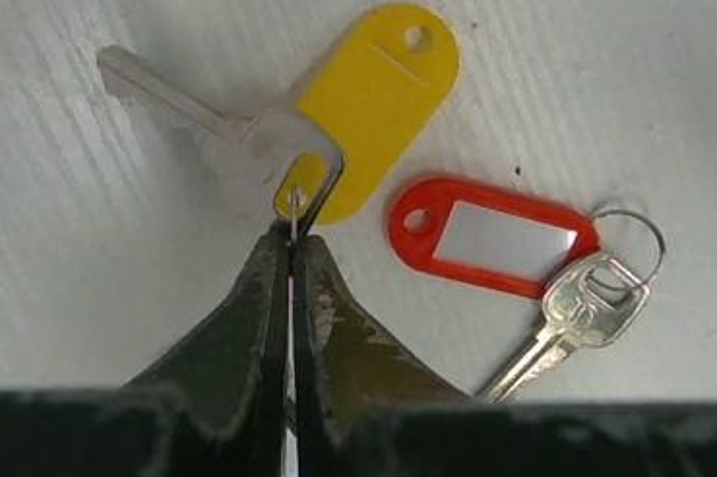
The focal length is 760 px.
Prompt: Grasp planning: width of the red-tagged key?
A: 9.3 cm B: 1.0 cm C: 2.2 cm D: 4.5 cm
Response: C

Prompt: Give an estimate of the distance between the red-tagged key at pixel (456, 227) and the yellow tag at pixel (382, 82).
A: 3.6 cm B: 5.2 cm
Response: A

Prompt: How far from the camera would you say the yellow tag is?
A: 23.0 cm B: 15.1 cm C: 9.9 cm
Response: B

